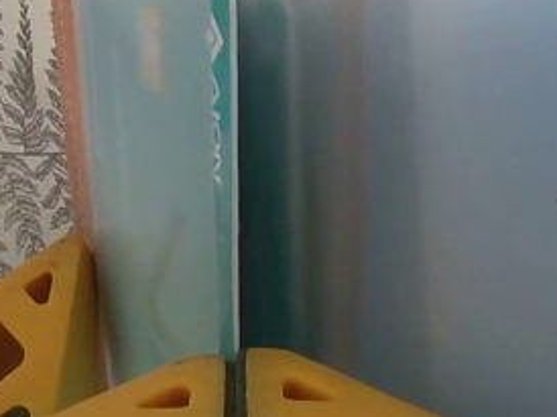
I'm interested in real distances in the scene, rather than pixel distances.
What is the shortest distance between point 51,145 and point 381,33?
3.51 inches

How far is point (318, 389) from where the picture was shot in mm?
84

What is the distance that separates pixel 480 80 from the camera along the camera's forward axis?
87 mm

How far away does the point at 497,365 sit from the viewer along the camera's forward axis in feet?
0.315

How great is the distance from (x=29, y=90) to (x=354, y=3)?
0.091 meters

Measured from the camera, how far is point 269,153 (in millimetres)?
106

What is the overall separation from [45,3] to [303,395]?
99 mm

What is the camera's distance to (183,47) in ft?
0.340

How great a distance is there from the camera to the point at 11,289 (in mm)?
135

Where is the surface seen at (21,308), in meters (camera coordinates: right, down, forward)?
(-0.042, 0.016, 0.133)

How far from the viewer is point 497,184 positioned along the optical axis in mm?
89

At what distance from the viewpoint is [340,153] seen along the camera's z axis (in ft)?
0.336

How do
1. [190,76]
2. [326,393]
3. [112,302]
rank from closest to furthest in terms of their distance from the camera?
[326,393], [190,76], [112,302]

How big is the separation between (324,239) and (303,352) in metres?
0.017

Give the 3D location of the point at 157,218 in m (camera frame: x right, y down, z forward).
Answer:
(-0.018, 0.001, 0.120)

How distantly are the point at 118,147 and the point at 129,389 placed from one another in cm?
5.6

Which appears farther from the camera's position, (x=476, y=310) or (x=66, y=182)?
(x=66, y=182)

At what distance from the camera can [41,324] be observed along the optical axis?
0.131 m

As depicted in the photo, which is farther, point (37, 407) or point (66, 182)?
point (66, 182)

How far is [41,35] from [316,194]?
0.077m

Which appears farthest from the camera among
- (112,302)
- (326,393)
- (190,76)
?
(112,302)

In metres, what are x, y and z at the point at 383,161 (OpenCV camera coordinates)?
(0.013, -0.006, 0.099)

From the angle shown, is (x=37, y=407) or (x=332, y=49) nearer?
(x=332, y=49)
